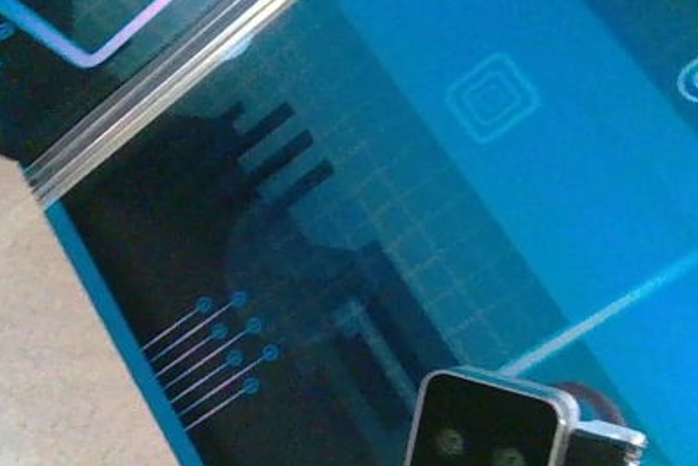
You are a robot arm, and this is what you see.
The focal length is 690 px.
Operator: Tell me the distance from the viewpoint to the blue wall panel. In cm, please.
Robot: 66.7
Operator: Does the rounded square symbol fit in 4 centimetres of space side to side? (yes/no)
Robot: No.
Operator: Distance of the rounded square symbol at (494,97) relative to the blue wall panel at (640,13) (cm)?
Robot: 15.5
